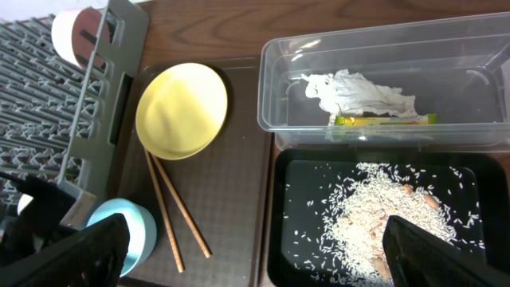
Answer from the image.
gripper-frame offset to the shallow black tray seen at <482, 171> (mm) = right: 291, then down: 98, then forward: 211
